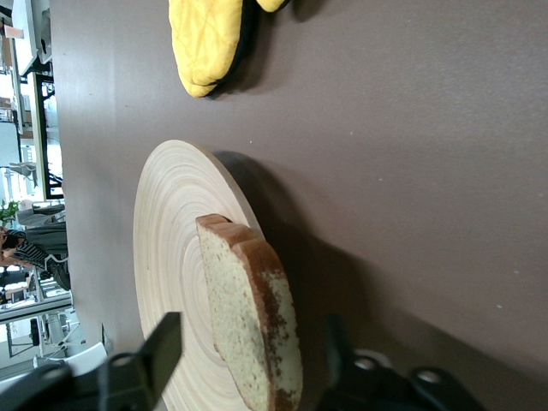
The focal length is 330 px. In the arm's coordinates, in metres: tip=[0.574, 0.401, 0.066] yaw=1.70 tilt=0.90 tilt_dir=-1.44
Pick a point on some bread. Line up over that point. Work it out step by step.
Bread: pixel (248, 318)
Spot straight below the gripper: (254, 327)
Error right in the picture ≈ -0.005 m
Error up in the picture ≈ 0.003 m
Picture right, in the arm's axes = (cos(yaw), sin(yaw)) = (cos(1.70), sin(1.70)) = (-0.129, 0.992)
Picture up, in the arm's axes = (-sin(yaw), cos(yaw)) = (-0.992, -0.129)
Move = error right * picture right + error up * picture up = -0.005 * (-0.129, 0.992) + 0.003 * (-0.992, -0.129) = (-0.002, -0.005) m
Goal = tip + move = (0.574, 0.401) + (-0.002, -0.005) = (0.572, 0.396) m
Length of the move = sqrt((-0.002)^2 + (-0.005)^2) = 0.005 m
Already lined up (within 0.02 m)? 0.005 < 0.02, so yes
